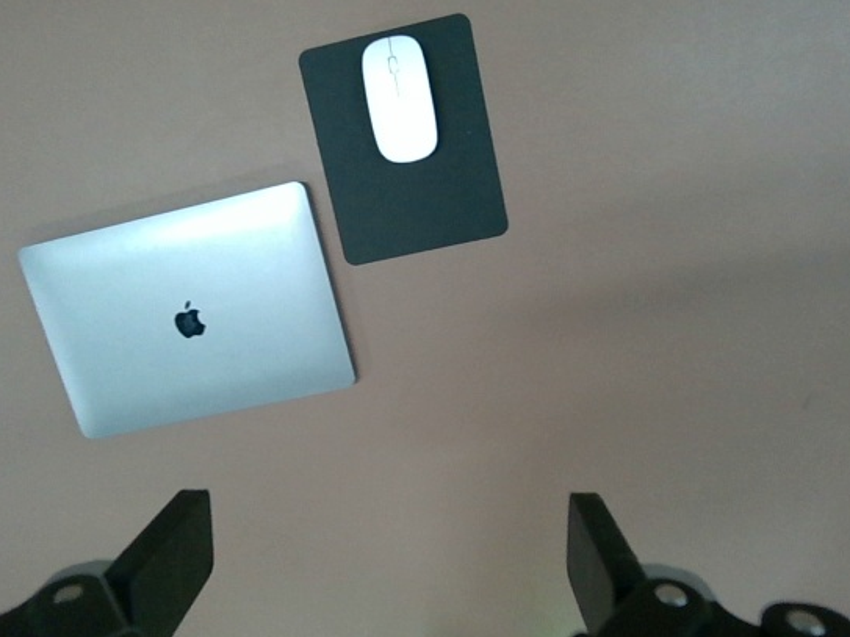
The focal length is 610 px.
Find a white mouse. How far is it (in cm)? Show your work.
Pixel: (396, 80)
Opposite edges: (389, 36), (409, 161)
Apparent size = sqrt((409 - 389)**2 + (161 - 36)**2) = 127 px
Real size ~ 11.2 cm
Depth = focal length * real size / apparent size = 610 * 11.2 / 127 = 53.8 cm
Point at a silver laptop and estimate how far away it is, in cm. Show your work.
Pixel: (191, 312)
Opposite edges: (52, 349), (329, 282)
Apparent size = sqrt((329 - 52)**2 + (349 - 282)**2) = 285 px
Real size ~ 30.2 cm
Depth = focal length * real size / apparent size = 610 * 30.2 / 285 = 64.6 cm
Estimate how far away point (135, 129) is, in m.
0.585
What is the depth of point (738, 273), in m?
0.592
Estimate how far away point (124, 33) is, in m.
0.568
